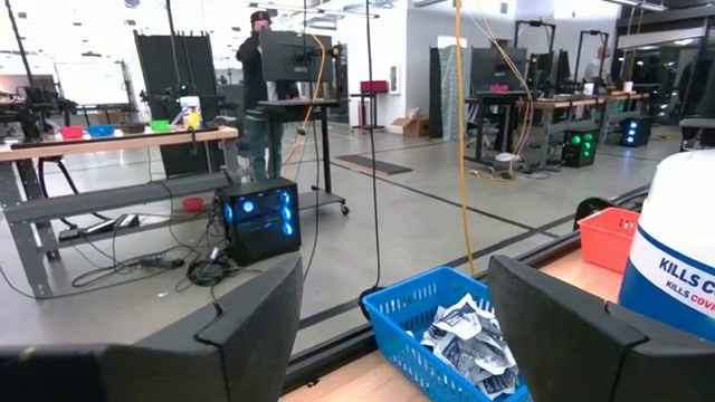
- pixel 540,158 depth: 3.66 m
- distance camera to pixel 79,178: 3.06 m
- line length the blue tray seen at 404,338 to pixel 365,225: 2.32 m
